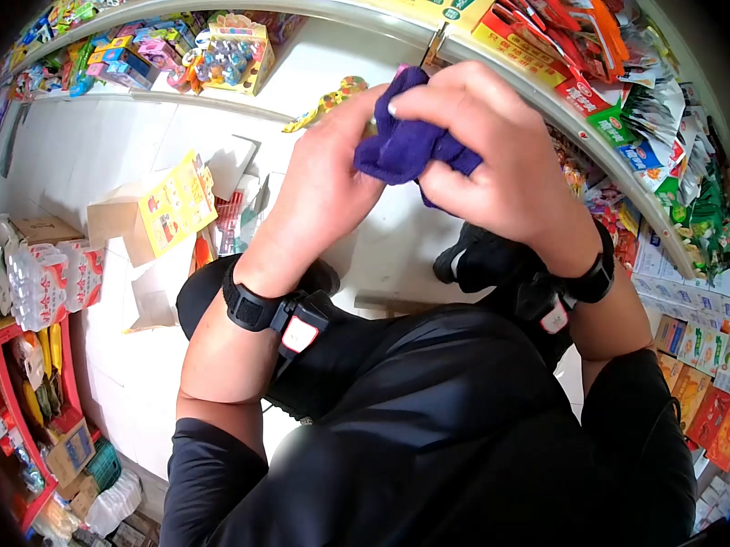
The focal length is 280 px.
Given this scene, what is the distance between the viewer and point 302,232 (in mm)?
194

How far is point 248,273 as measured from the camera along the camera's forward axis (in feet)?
0.69

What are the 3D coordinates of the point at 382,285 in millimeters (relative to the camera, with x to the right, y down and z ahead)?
(53, 36, 846)

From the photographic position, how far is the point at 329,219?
192 millimetres

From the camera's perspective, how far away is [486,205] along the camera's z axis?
149 millimetres

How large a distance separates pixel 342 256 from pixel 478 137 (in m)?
0.72

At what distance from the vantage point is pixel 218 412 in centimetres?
22.5

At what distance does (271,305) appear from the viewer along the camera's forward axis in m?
0.22

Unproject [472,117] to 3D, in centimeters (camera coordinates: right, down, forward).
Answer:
(5.1, -7.5, 11.3)

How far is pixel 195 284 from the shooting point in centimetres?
31.5

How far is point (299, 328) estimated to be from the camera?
0.23 m

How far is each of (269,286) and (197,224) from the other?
2.052 feet

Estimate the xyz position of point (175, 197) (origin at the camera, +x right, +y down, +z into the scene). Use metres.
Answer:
(-0.554, -0.225, 0.660)

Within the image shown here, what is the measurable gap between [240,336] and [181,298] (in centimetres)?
16.5

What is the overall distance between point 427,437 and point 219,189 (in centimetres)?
83.7

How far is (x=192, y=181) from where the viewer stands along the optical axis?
63.2 centimetres

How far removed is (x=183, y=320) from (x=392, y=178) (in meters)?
0.32
